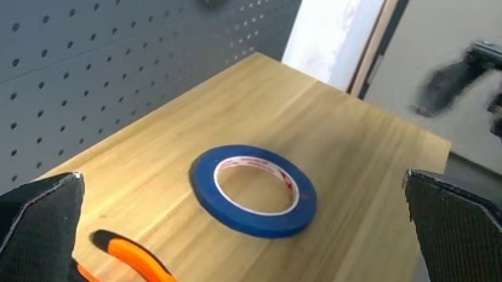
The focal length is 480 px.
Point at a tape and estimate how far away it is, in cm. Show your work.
Position in the image: (272, 225)
Endpoints: (190, 170), (315, 211)
Span in the image = sqrt((315 - 190)**2 + (211 - 170)**2) = 132 px
True span ~ 11.6 cm
Depth = focal length * true span / span in the image = 480 * 11.6 / 132 = 42.2 cm
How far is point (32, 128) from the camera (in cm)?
35.4
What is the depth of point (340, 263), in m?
0.395
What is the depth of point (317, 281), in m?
0.374
